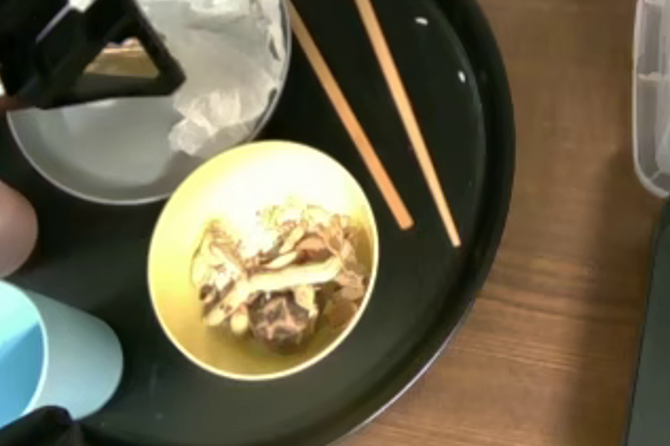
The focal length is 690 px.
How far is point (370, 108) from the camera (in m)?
0.400
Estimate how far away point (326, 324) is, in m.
0.352
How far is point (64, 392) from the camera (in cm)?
32.3
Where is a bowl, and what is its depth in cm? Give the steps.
Pixel: (265, 174)
Edge pixels: (263, 142), (263, 379)
Size in pixels = 379 − 142 = 237 px
Actual size ≈ 11.9 cm
Depth = focal length × actual size ÷ size in pixels = 690 × 11.9 ÷ 237 = 34.6 cm
